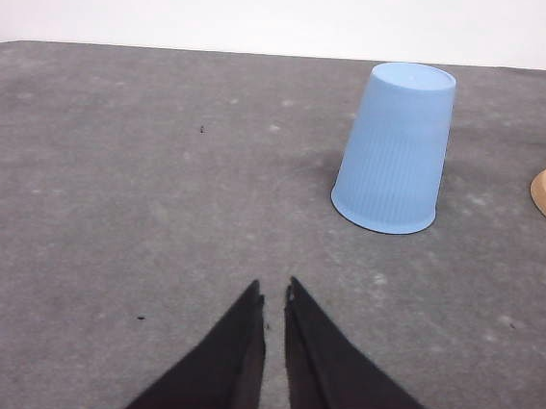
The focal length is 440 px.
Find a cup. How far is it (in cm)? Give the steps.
Position in the image: (387, 185)
Opposite edges: (379, 231), (406, 62)
Span in the image = sqrt((406 - 379)**2 + (231 - 62)**2) = 171 px
True span ~ 12.6 cm
Depth = focal length * true span / span in the image = 440 * 12.6 / 171 = 32.4 cm
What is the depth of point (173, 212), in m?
0.338
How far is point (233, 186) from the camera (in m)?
0.374
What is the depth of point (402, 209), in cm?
32.4
